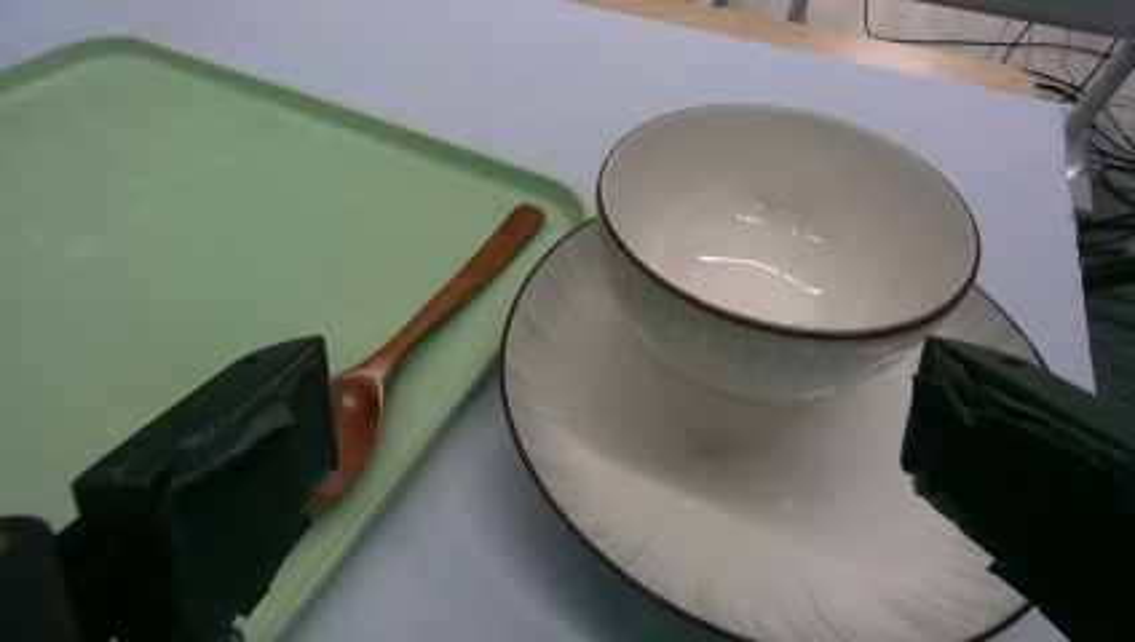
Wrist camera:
**how wide the white bowl located at (793, 258) is? Round it.**
11 centimeters

**I'm trying to tell which is farther from the camera, the saucer located at (740, 501) or the white bowl located at (793, 258).**
the white bowl

**Tell me: the tray located at (234, 220) or the brown wooden spoon located at (360, 383), which is nearer the camera?**
the brown wooden spoon

